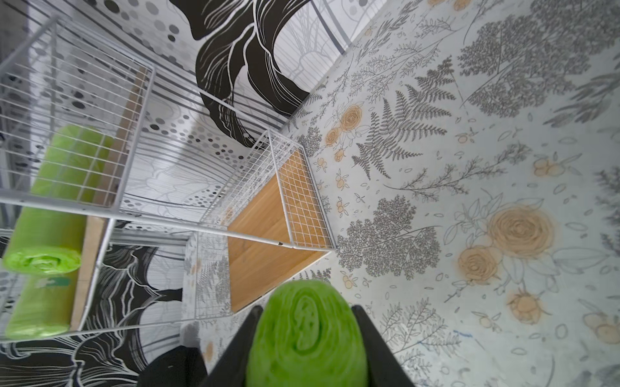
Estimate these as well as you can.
### How far does the camera sit from the surface at (380, 93)? [centimetres]
Close to 30.6 cm.

### How far away from the viewer does the surface at (393, 200) sit? [centimetres]
About 26.0 cm from the camera.

### The surface at (323, 181) further away than the surface at (259, 344)?
Yes.

### How far is the surface at (259, 344) to the surface at (510, 49)? [centimetres]
Roughly 30.5 cm.

### So how far away from us is the surface at (387, 53) in this picture? [centimetres]
That's 31.1 cm.

### depth of the surface at (314, 23)
[centimetres]
36.5 cm or so.

### What depth would a depth sensor at the camera report for the surface at (510, 49)? [centimetres]
Depth: 20.7 cm.

